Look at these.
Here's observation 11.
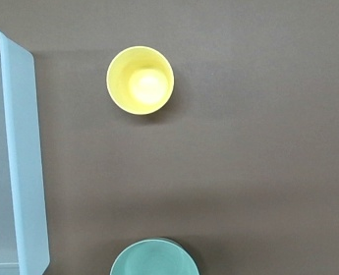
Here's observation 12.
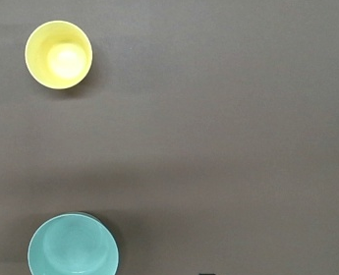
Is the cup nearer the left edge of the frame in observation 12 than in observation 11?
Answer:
Yes
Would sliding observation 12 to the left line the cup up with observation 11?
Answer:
No
